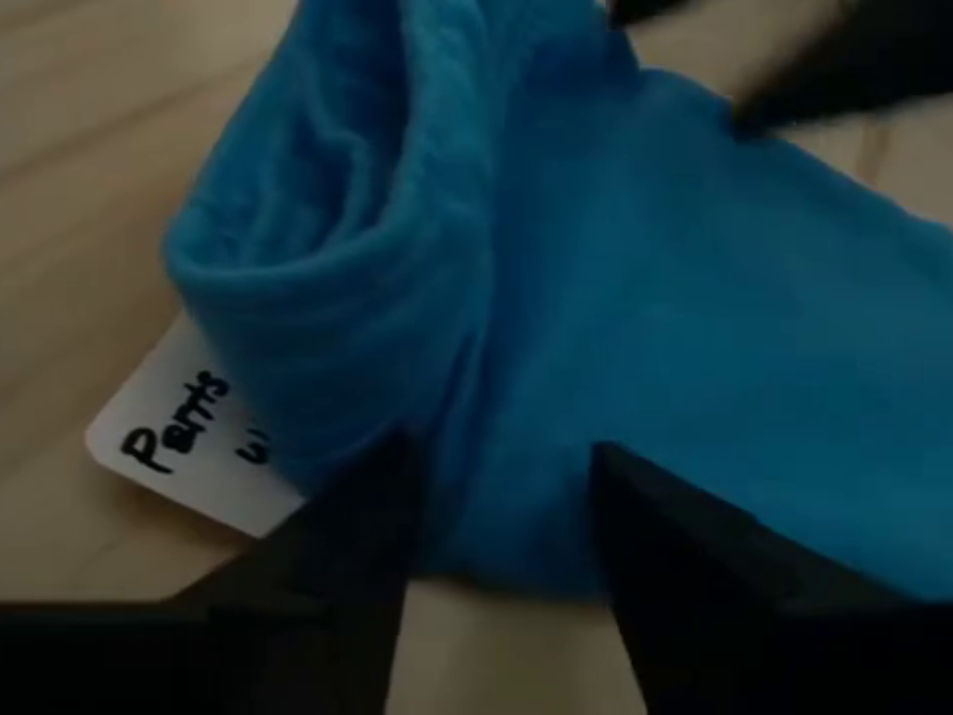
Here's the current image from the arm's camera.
Which way must you shift to be aligned with the white label located at (189,441): left or right?
Options: left | right
left

Measure how far the white label located at (189,441) sits above or below the gripper's centerline in the wrist view. Give it in cm.
1.5 cm up

